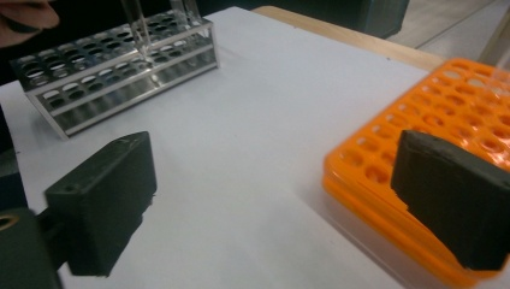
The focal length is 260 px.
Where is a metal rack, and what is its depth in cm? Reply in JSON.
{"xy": [86, 95], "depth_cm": 31.7}
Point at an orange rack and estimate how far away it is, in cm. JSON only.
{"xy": [450, 108], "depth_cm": 24.4}
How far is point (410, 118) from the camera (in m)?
0.24
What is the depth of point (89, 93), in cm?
32.0
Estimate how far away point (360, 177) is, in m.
0.20
